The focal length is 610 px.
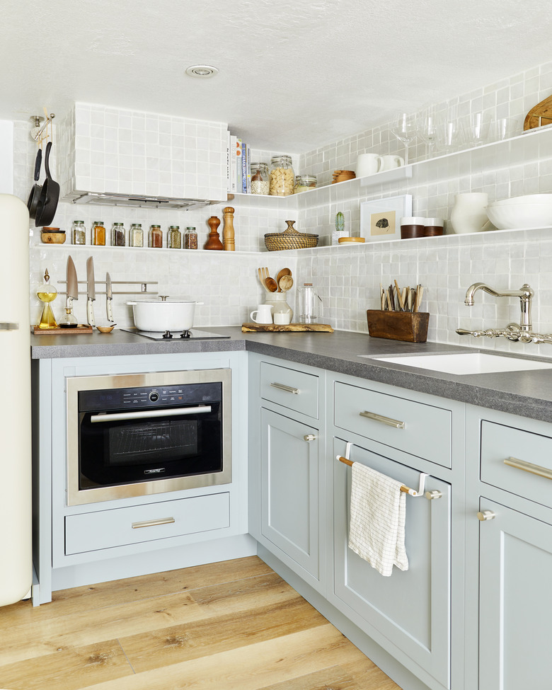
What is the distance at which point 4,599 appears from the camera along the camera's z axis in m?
2.19

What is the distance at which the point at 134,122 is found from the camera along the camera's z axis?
291 centimetres

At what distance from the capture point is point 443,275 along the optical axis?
105 inches

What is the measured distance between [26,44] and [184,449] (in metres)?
1.64

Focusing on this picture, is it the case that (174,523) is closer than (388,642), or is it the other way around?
(388,642)

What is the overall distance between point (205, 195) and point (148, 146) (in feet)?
1.17

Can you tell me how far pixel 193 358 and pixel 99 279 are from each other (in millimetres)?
960

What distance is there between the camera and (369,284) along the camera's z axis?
3.14 m

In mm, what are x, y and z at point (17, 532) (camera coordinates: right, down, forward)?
(-931, 675, 2186)

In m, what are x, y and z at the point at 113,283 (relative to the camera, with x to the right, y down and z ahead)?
(-0.87, -0.33, 3.25)

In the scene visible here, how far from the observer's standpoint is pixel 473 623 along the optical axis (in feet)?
4.79

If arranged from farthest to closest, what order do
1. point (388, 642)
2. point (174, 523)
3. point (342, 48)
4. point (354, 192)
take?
point (354, 192) → point (174, 523) → point (342, 48) → point (388, 642)

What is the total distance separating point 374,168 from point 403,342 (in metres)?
0.81

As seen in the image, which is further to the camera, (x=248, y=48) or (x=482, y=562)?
(x=248, y=48)

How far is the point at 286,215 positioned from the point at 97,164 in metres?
1.26

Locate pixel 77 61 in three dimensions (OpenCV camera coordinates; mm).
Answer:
(-753, -1074, 2303)

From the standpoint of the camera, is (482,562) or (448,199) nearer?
(482,562)

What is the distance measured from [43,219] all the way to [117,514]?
4.79 feet

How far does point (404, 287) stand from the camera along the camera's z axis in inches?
113

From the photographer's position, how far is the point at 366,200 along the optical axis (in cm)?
315

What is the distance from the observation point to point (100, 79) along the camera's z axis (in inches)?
98.0

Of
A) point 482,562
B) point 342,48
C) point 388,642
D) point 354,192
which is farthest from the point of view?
point 354,192

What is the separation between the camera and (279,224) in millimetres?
3721
